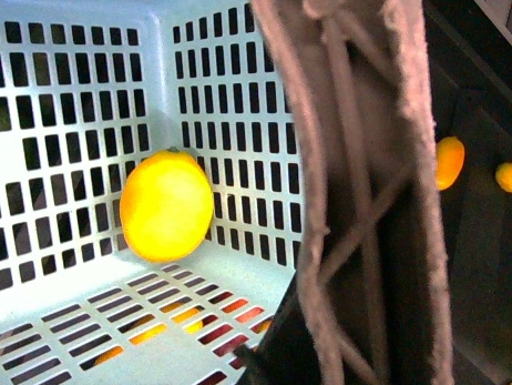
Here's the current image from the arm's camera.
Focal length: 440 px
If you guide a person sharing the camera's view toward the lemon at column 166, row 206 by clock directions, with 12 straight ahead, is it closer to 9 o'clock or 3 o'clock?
9 o'clock
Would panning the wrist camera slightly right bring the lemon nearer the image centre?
no
